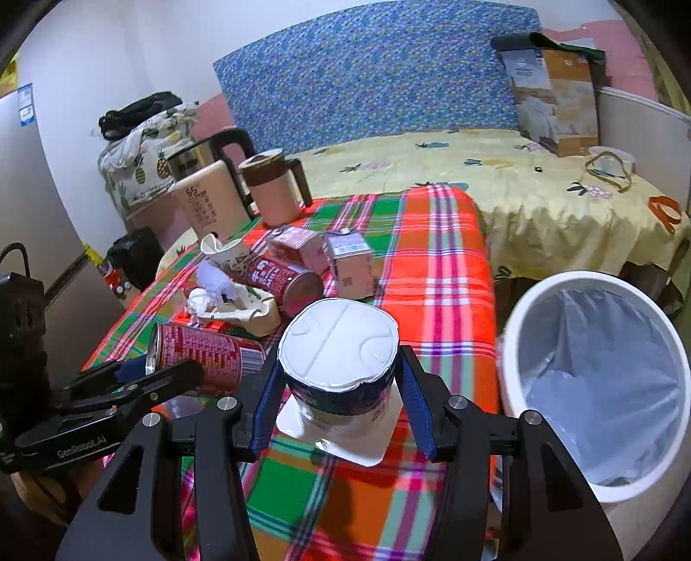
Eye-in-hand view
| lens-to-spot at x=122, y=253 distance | 0.944 meters |
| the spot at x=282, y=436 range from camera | 0.176 meters |
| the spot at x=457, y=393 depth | 0.168 meters |
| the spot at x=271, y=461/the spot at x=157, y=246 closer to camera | the spot at x=271, y=461 |
